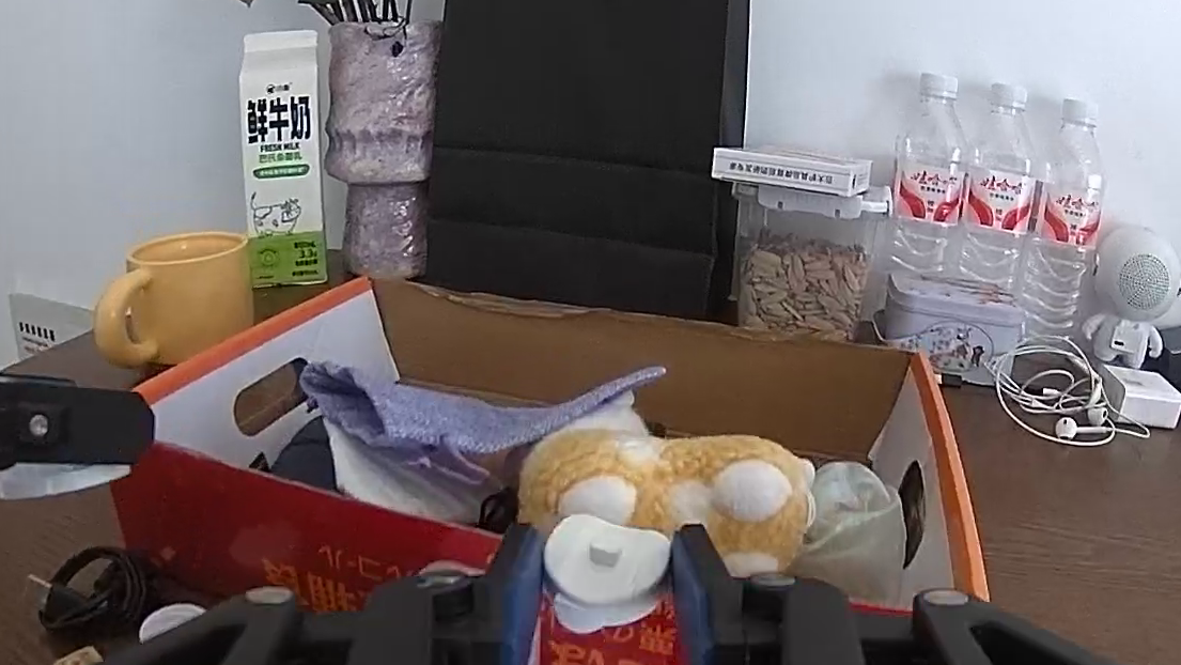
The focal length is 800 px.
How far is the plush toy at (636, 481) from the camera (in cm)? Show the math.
Physical span ≈ 10.0 cm
Edge pixels: (527, 457), (810, 519)
Span in pixels = √((810 − 527)² + (519 − 457)²) = 290 px
Depth = focal length × physical span ÷ span in pixels = 800 × 10.0 ÷ 290 = 27.6 cm
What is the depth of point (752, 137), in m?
0.69
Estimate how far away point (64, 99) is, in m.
0.95
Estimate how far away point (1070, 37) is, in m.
0.56
